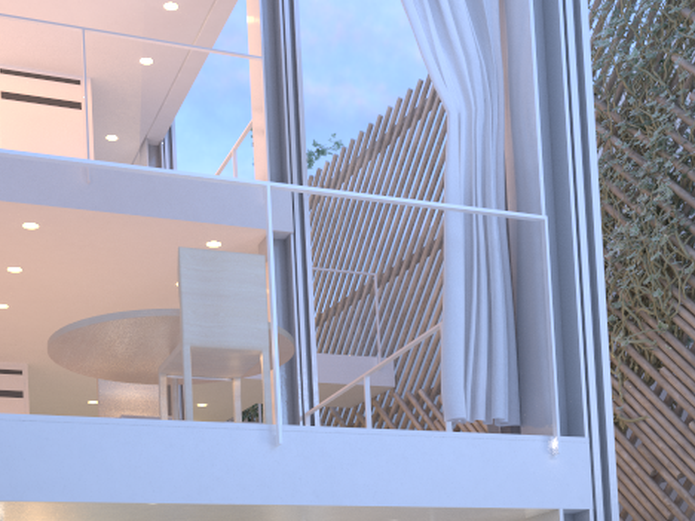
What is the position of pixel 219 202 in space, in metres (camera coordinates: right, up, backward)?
(-0.46, 0.19, -4.70)

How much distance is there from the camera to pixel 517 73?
3.10 meters

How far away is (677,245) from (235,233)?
1773 mm

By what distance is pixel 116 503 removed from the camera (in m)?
2.34

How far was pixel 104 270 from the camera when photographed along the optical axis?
507cm

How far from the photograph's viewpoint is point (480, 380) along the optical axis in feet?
9.32

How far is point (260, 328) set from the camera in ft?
8.94

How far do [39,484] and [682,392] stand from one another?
3.27 m

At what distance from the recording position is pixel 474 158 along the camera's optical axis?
9.94 feet

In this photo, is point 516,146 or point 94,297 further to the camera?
point 94,297

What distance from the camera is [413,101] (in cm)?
729

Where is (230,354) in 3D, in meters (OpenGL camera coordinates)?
(-0.25, -0.20, -2.71)

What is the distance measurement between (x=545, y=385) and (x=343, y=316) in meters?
4.94

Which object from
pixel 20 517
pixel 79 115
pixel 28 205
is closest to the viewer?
pixel 20 517

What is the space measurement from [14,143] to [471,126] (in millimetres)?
3369

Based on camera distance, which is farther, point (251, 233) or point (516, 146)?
point (251, 233)

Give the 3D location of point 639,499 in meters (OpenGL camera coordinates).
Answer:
(1.22, -0.97, -5.04)

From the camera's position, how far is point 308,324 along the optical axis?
470 centimetres

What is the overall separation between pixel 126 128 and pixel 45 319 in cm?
138

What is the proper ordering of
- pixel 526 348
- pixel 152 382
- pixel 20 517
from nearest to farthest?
pixel 20 517
pixel 526 348
pixel 152 382

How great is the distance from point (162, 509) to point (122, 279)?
9.23 feet

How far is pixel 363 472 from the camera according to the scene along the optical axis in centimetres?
254

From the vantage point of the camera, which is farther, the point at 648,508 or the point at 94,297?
the point at 94,297
